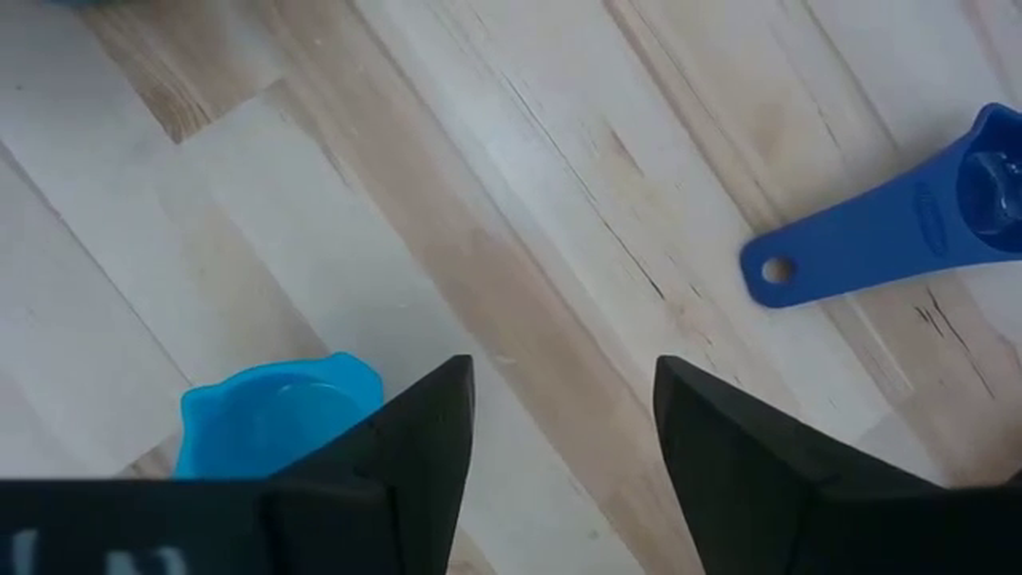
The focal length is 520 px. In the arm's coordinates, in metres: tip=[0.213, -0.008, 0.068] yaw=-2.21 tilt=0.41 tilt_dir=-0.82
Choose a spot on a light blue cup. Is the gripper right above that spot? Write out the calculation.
Light blue cup: pixel (267, 416)
Spot straight below the gripper: (531, 353)
Offset right in the image ~ -0.078 m
Offset up in the image ~ -0.016 m
Image right, in the arm's axes = (cos(yaw), sin(yaw)) = (cos(-2.21), sin(-2.21)) = (-0.597, -0.803)
Image up, in the arm's axes = (-sin(yaw), cos(yaw)) = (0.803, -0.597)
Move = offset right * image right + offset up * image up = -0.078 * (-0.597, -0.803) + (-0.016) * (0.803, -0.597) = (0.034, 0.072) m
New position = tip + move = (0.213, -0.008) + (0.034, 0.072) = (0.247, 0.064) m
Distance to move = sqrt(0.034**2 + 0.072**2) = 0.080 m
Lined up (within 0.02 m)? 0.080 >= 0.02, so no
